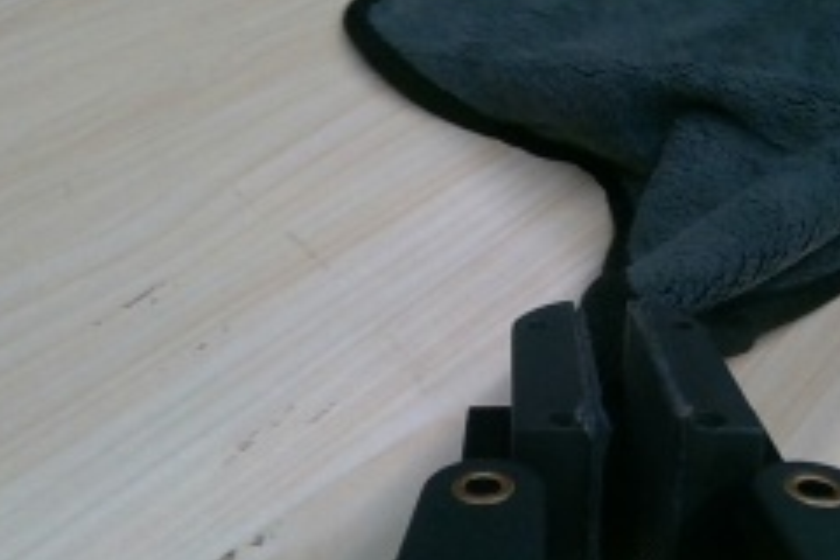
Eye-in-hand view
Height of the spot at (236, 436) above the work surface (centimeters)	0
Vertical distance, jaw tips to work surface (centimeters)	8
